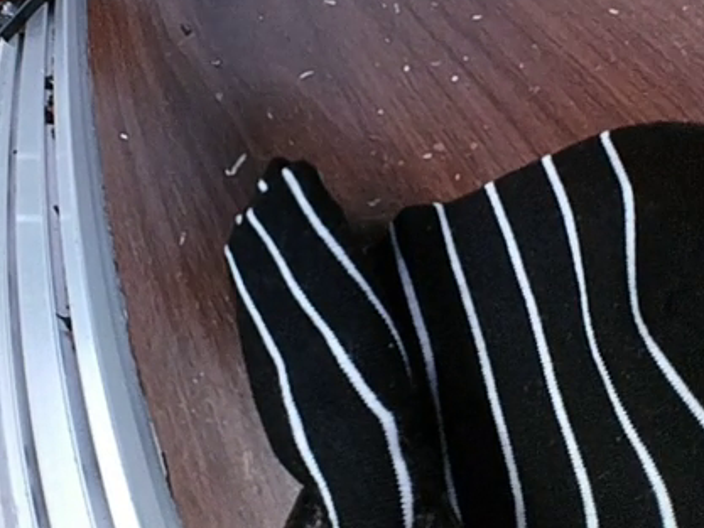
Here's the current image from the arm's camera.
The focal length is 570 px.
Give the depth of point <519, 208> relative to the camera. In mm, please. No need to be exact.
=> 108
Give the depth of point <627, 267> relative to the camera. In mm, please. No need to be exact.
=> 93
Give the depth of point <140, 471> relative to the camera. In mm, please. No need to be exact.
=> 140
